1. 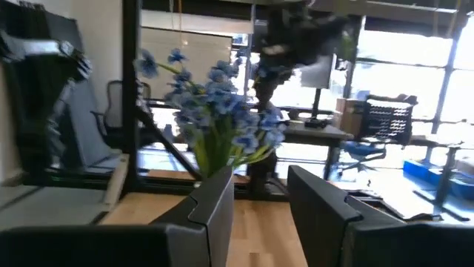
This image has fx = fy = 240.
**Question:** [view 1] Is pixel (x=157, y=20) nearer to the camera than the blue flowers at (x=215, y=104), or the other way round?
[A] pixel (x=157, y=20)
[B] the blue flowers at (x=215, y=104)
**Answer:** [B]

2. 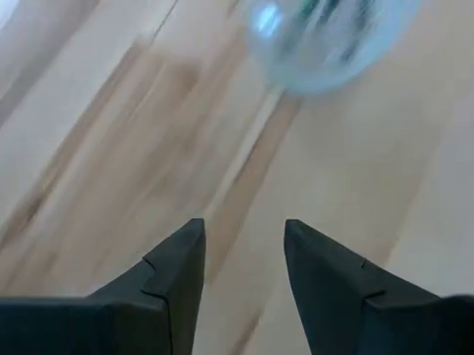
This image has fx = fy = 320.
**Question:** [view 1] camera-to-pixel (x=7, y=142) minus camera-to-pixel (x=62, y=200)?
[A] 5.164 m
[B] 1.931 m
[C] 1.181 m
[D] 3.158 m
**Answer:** [B]

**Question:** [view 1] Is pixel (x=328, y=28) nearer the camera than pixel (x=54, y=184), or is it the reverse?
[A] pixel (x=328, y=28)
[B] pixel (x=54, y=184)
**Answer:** [A]

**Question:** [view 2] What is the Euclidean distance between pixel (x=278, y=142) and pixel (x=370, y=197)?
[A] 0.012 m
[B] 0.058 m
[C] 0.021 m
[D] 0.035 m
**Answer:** [B]

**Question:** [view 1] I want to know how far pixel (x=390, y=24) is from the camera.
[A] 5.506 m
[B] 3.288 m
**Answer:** [B]

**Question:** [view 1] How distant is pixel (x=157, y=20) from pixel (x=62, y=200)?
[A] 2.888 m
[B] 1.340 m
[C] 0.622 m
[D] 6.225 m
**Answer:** [A]

